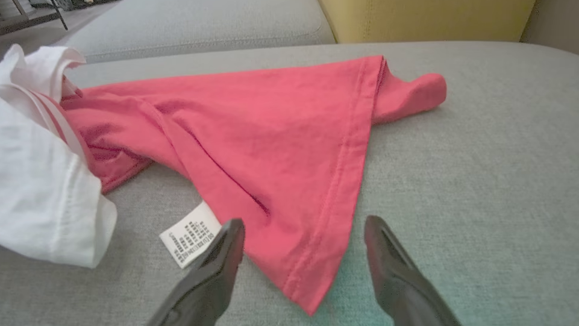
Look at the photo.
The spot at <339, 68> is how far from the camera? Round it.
About 26 cm.
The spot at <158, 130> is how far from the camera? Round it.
About 20 cm.
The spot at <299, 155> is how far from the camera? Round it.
About 18 cm.
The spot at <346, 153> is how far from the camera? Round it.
About 19 cm.
